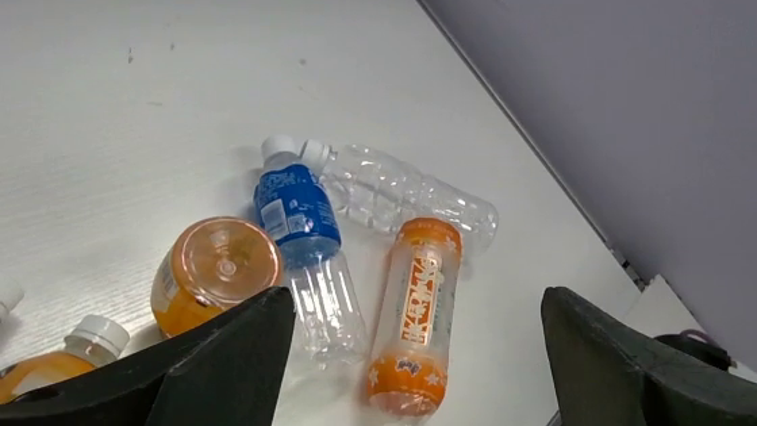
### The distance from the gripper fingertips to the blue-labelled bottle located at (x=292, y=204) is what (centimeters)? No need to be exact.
The blue-labelled bottle located at (x=292, y=204) lies roughly 30 cm from the fingertips.

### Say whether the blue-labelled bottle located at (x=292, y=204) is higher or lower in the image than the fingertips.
In the image, the blue-labelled bottle located at (x=292, y=204) appears higher than the fingertips.

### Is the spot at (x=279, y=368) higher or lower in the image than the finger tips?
The spot at (x=279, y=368) is lower in the image.

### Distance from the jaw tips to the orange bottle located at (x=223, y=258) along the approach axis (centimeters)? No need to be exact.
To be level with the orange bottle located at (x=223, y=258), the gripper must still advance 10 cm.

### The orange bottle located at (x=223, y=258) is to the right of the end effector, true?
nope

